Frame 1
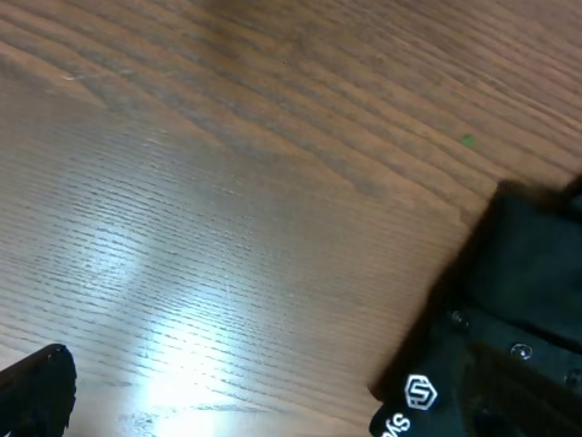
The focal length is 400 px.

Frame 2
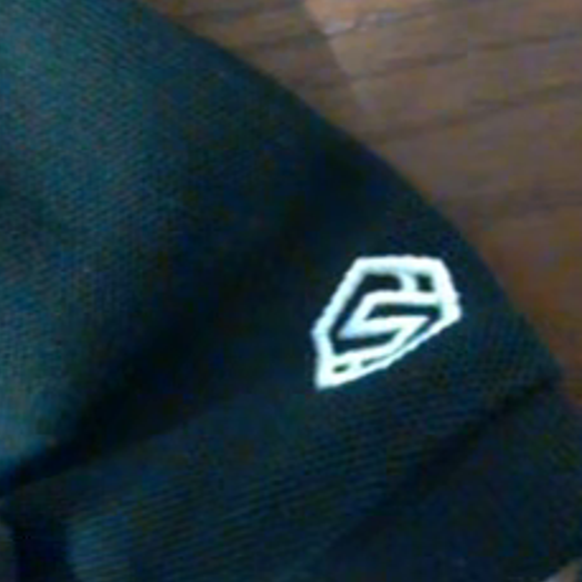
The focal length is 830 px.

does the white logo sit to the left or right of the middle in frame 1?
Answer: right
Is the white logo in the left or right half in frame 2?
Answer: right
